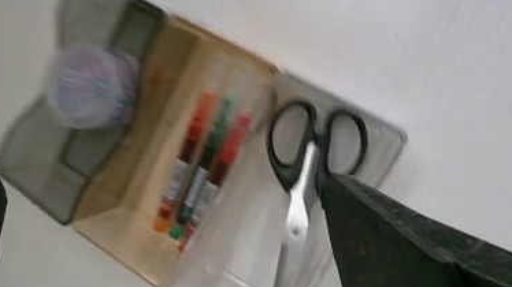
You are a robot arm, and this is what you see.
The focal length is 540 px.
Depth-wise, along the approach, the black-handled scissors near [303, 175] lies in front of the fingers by 12 centimetres.
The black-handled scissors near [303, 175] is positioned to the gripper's right.
